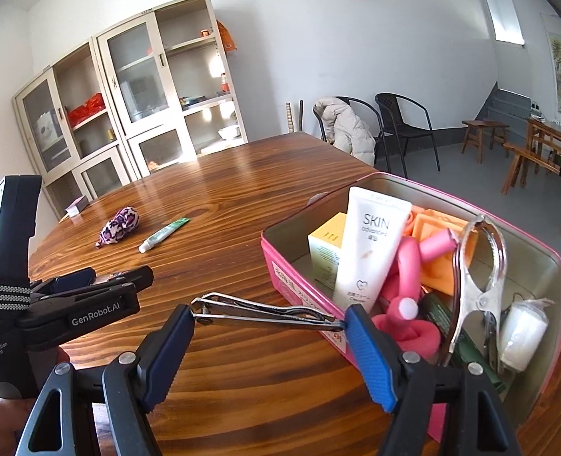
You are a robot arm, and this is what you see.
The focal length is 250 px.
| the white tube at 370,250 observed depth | 15.6cm |
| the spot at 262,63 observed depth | 170.6cm |
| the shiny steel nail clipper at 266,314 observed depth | 12.1cm |
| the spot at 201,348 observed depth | 18.7cm |
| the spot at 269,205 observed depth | 38.1cm |
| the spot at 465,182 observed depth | 176.9cm |
